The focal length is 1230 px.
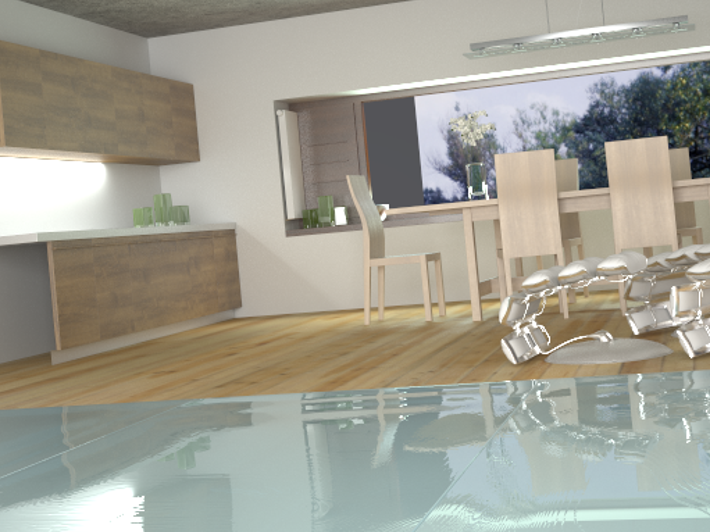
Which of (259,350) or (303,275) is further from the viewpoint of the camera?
(303,275)

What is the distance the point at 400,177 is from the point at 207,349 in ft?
11.1

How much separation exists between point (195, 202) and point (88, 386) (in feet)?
15.0

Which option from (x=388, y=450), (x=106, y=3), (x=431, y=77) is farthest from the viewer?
(x=431, y=77)

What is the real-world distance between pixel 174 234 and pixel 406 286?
1997mm

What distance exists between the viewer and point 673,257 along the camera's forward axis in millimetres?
5746

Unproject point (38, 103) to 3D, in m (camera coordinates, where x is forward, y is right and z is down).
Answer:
(7.87, -2.04, -1.05)

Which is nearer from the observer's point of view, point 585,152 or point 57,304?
point 57,304

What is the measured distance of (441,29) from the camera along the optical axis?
9.83 m

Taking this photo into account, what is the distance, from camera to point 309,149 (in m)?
10.5

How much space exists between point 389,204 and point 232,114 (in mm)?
1531

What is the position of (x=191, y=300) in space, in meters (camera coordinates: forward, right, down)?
(9.36, -1.24, 0.26)

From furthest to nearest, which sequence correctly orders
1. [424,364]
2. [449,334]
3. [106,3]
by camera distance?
[106,3] → [449,334] → [424,364]

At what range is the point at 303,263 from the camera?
33.6ft

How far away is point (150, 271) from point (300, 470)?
18.0 feet

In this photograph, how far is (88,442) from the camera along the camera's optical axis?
4244 millimetres

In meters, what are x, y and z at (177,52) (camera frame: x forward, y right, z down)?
(10.43, -1.52, -1.83)

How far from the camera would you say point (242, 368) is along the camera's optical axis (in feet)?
20.4

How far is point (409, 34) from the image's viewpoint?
9892mm

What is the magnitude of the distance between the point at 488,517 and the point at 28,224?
630cm

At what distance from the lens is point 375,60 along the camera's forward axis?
998cm

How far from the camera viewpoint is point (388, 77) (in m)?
9.96

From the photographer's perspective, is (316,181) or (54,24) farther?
(316,181)
